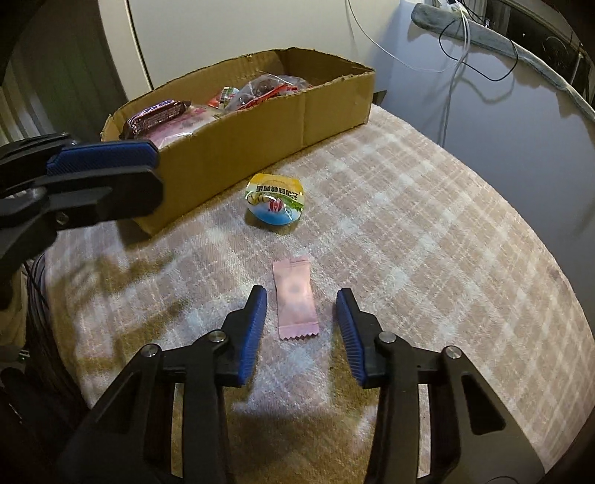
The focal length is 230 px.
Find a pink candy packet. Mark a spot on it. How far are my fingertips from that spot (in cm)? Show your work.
Where the fingertips would meet: pixel (301, 299), depth ≈ 12.9 cm
Pink candy packet: pixel (296, 300), depth ≈ 12.6 cm
Ahead = object depth − fingertip depth = 12.6 − 12.9 = -0.3 cm
Right of the fingertips ≈ -0.2 cm
Down from the fingertips ≈ 0.0 cm
Distance = √(ahead² + right² + down²) = √((-0.3)² + (-0.2)² + 0.0²) = 0.4 cm
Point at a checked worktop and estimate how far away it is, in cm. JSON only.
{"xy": [428, 242], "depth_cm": 14.8}
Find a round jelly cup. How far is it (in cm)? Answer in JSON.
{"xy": [275, 203], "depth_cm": 14.8}
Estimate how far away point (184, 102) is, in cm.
17.8
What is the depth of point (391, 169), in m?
0.187
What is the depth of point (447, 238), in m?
0.149
